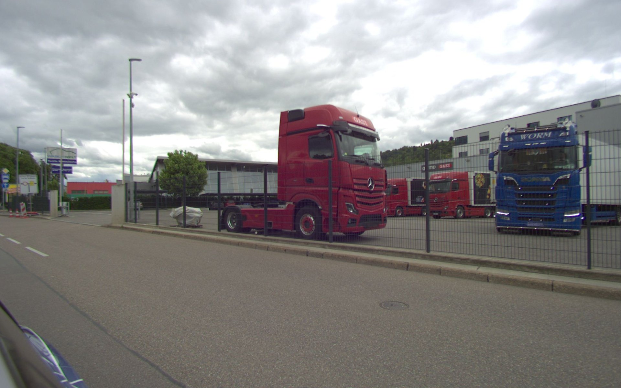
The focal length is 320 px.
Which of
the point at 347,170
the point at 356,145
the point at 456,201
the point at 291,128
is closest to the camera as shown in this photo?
the point at 347,170

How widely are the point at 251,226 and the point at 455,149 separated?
7869 cm

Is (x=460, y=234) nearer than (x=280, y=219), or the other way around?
(x=280, y=219)

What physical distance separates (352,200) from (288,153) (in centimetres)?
251

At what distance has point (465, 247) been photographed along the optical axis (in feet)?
25.9

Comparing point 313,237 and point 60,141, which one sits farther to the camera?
point 60,141

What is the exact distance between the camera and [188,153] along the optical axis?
50.6 meters

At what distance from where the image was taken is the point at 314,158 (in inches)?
358

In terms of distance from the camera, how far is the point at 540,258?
6.30 metres

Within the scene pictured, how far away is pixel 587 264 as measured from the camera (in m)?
5.55

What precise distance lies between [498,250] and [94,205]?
49.8m

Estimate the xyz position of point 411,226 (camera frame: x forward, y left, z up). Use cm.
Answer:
(1590, -521, -160)

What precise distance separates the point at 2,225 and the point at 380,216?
25.1 m

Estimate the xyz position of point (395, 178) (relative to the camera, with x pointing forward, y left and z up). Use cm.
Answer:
(707, -197, 30)

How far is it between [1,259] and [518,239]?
14307 millimetres

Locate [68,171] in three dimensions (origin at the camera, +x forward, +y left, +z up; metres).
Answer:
(54.10, 39.75, 3.56)

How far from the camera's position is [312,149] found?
9359 millimetres

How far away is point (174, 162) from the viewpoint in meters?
48.1

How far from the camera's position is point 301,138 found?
31.0ft

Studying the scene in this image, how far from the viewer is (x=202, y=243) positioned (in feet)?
34.3

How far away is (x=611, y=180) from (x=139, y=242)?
2105 cm

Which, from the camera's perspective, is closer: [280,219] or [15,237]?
[280,219]

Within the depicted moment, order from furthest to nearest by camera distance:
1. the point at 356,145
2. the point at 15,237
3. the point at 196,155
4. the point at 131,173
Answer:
the point at 196,155, the point at 131,173, the point at 15,237, the point at 356,145
